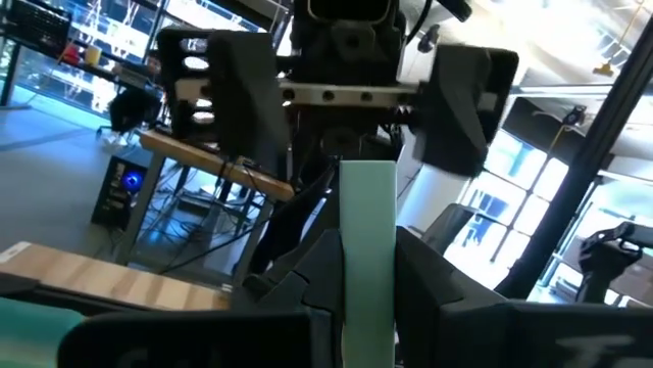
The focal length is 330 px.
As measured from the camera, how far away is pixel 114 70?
3234 millimetres

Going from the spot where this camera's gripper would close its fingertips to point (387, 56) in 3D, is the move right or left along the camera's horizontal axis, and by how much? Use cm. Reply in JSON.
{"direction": "right", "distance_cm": 2.1}

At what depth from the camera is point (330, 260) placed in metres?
0.08

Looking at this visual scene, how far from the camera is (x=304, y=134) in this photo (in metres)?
0.20

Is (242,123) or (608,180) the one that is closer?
(242,123)

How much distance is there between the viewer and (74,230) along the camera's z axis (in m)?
1.96

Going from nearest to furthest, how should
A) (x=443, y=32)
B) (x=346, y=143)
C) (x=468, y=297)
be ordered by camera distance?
(x=468, y=297) < (x=346, y=143) < (x=443, y=32)

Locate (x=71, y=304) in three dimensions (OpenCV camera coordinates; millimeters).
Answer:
(-345, 156, 437)

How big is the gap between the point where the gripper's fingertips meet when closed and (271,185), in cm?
158.3

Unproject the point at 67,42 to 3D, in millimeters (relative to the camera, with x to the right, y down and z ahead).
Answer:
(-2459, -1358, 3069)

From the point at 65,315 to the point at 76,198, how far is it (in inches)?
95.93

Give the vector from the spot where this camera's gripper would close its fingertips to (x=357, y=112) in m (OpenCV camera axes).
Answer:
(0.006, -0.061, 0.078)

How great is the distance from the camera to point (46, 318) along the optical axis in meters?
0.36

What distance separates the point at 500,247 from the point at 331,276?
176.21 inches

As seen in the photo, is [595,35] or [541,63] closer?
[595,35]

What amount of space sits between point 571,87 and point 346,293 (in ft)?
13.23

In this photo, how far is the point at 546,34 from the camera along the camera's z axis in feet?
10.27

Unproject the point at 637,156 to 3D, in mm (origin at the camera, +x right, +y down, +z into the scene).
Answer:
(3548, -351, 3775)

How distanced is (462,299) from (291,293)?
0.03 m

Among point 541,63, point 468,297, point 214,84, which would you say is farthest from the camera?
point 541,63

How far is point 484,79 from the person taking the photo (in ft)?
0.54

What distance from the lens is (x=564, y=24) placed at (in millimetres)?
2890

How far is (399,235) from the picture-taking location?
96mm

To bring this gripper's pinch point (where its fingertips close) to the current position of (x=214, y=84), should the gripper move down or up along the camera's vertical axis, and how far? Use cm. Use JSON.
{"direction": "up", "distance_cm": 6.6}

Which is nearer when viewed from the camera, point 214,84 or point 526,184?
point 214,84

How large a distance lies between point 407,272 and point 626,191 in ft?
16.40

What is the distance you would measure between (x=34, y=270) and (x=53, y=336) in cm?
18.7
